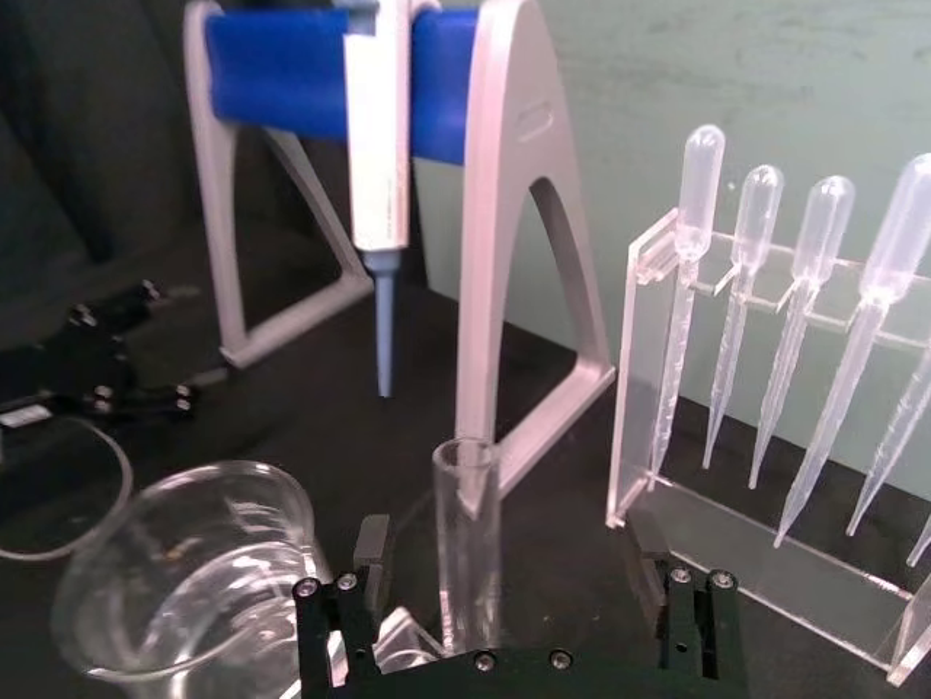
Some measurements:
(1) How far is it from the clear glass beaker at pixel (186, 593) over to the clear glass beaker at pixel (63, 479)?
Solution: 0.231 m
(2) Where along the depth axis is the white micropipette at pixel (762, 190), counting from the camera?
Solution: 0.203 m
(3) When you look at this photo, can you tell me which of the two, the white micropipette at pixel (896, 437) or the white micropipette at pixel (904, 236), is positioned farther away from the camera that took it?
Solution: the white micropipette at pixel (896, 437)
